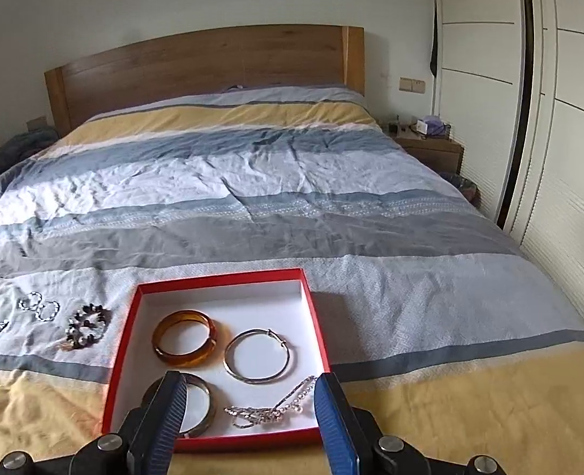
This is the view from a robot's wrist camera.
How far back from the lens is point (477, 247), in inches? 20.5 inches
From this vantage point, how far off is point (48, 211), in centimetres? 69.0 centimetres
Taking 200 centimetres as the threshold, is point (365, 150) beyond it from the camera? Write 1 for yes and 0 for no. 0
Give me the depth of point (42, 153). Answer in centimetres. 127.4 centimetres
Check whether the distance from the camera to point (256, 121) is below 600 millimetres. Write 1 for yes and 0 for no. 0
